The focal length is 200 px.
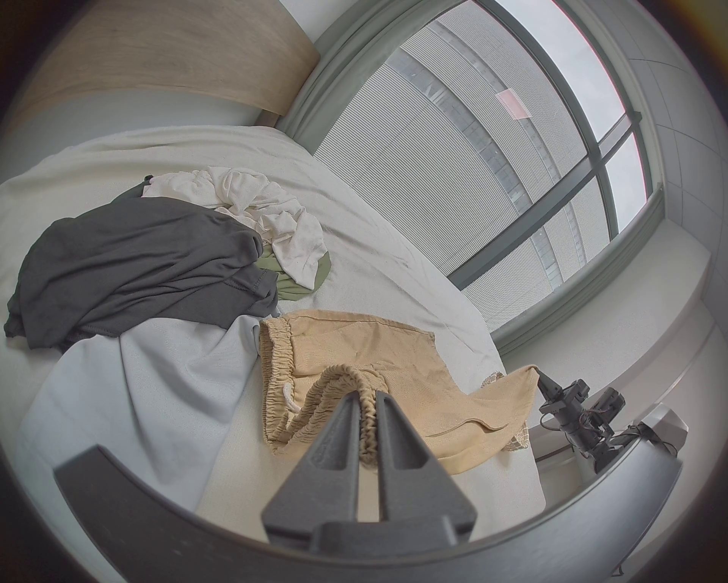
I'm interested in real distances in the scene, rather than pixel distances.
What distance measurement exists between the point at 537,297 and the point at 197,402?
214.8cm

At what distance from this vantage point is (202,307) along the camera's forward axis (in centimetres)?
16.0

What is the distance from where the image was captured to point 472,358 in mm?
684

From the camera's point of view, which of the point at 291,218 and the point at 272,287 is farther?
the point at 291,218

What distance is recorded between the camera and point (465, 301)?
1.258 metres

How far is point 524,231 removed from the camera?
109.6cm

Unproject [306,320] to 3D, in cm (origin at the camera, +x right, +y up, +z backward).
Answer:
(-7.6, -3.9, -25.6)

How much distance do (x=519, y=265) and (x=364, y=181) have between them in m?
1.300

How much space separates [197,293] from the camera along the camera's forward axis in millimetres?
159

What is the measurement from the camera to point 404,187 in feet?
3.665

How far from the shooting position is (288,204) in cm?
33.0

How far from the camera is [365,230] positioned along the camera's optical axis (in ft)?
2.255

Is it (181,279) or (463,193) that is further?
(463,193)

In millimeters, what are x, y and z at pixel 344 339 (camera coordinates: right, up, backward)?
(-28, -73, -295)

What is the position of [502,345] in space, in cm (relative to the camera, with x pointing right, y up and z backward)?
(131.9, -50.7, -158.4)

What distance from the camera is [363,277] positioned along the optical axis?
0.482m

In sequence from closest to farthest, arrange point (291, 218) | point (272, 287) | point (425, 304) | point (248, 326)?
1. point (248, 326)
2. point (272, 287)
3. point (291, 218)
4. point (425, 304)

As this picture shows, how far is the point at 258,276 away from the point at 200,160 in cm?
35.7

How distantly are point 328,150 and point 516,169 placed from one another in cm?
123.4

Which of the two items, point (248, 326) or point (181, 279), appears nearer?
point (181, 279)

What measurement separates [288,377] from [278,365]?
0.016 meters

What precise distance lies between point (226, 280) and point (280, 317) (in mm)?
75

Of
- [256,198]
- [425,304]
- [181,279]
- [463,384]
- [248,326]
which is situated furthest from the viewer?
[425,304]
